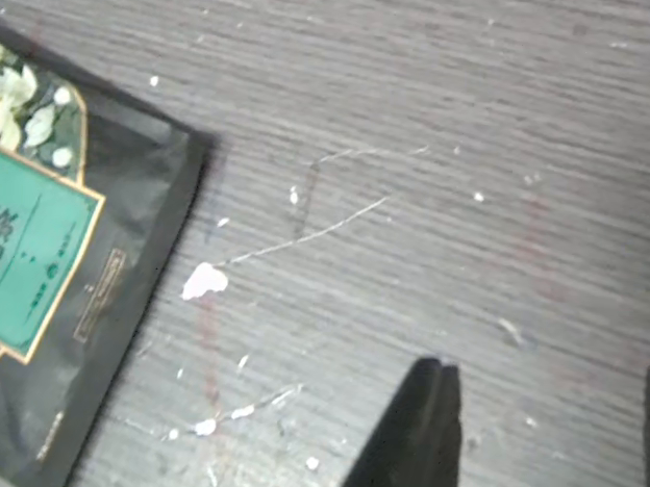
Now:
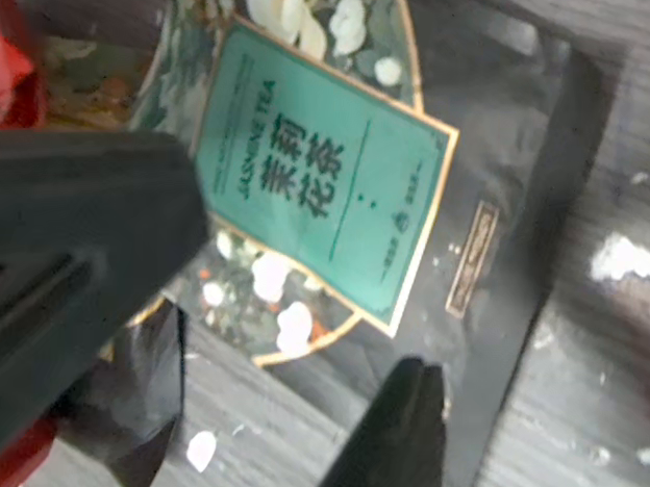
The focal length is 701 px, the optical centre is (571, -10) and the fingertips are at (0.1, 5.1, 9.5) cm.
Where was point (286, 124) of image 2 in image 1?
out of view
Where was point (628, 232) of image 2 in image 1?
[211, 261]
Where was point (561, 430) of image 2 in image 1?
[145, 421]
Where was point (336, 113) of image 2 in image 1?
[17, 190]
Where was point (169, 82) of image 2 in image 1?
out of view
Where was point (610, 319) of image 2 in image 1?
[191, 326]
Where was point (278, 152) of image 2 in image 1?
out of view
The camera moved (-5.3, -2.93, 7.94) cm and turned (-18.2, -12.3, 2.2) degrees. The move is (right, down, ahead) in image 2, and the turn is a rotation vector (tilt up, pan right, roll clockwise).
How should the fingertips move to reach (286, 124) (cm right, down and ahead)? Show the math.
Same point in image 1: out of view, so can't triangulate
Depth by eye ≈ 12.4 cm
Right of the camera ≈ -5.0 cm
Down from the camera ≈ 2.2 cm
Offset = (right, down, depth) - fingertips = (-5.0, 2.2, 12.4) - (0.1, 5.1, 9.5) = (-5.1, -2.9, 2.9) cm
Is that point where the fingertips would close? no
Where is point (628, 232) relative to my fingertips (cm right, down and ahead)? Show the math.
Same point in image 1: (211, 261)
Lens distortion: small
Corrected for the turn = (211, 261) rotated by (18.2, 12.3, -2.2) degrees = (407, 23)
Disparity in x = 407 - 628 = -221 px
Pixels from centre = 407 - 571 = -164 px
Depth = (focal length · move right - pixels from centre · move ahead) / disparity = (701 · (-5.3) - (-164) · 7.94) / (-221) = (-3715.3 - (-1302.16)) / (-221) = -2413.14 / (-221) = 10.9 cm
Right of the camera ≈ 0.9 cm
Down from the camera ≈ 3.5 cm
Offset = (right, down, depth) - fingertips = (0.9, 3.5, 10.9) - (0.1, 5.1, 9.5) = (0.8, -1.6, 1.4) cm
Is that point where the fingertips would close? no
